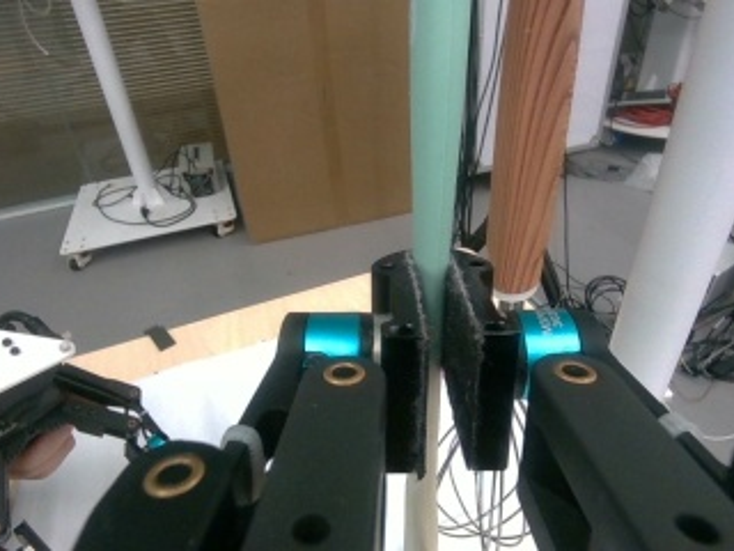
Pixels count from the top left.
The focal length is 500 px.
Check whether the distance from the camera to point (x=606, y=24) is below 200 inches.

Yes

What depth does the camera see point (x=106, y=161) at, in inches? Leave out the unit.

94.5

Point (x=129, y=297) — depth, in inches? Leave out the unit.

69.3

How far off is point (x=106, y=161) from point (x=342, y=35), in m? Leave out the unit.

1.401

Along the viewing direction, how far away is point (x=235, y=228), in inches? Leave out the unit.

82.7

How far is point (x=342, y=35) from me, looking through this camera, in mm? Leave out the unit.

1667

